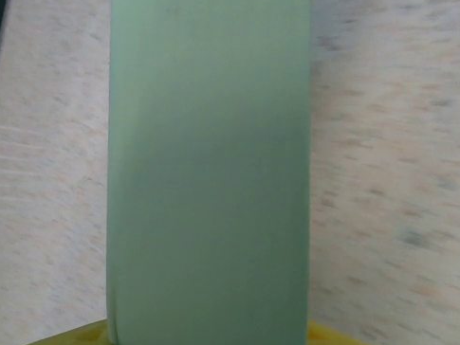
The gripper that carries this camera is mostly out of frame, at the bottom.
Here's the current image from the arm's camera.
gripper line to the smooth pale-green paper box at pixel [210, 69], vertical (wrist cam)	up 0.06m
